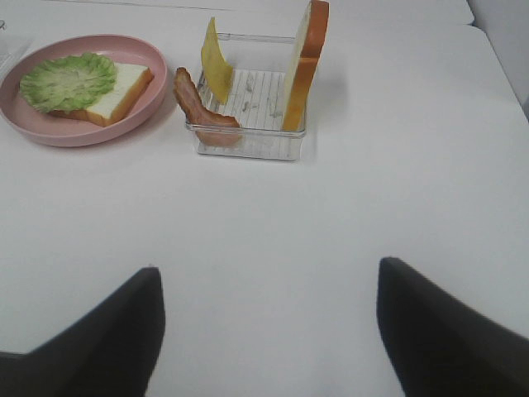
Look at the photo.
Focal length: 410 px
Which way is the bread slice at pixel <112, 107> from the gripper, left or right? Left.
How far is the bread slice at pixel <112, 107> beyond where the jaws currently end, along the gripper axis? Approximately 396 mm.
